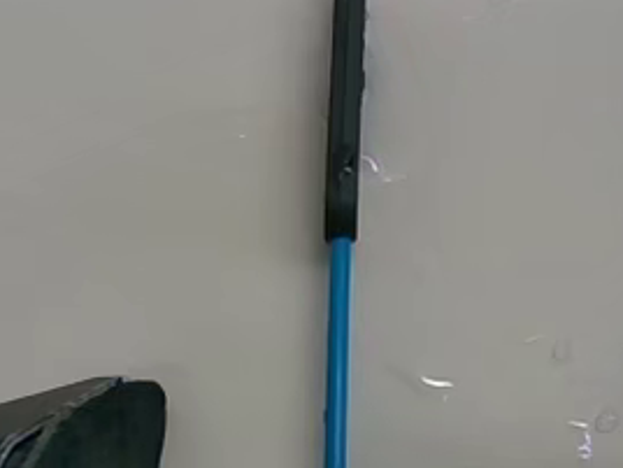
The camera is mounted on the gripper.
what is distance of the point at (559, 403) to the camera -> approximately 9.9 centimetres
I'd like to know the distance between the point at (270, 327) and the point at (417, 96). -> approximately 3.6 centimetres
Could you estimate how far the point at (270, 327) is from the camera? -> approximately 10.4 centimetres
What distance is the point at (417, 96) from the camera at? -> approximately 11.8 centimetres
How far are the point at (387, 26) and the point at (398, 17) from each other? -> approximately 0.2 centimetres
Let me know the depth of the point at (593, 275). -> approximately 10.6 centimetres
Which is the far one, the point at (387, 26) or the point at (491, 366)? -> the point at (387, 26)
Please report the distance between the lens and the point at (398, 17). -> approximately 12.3 centimetres
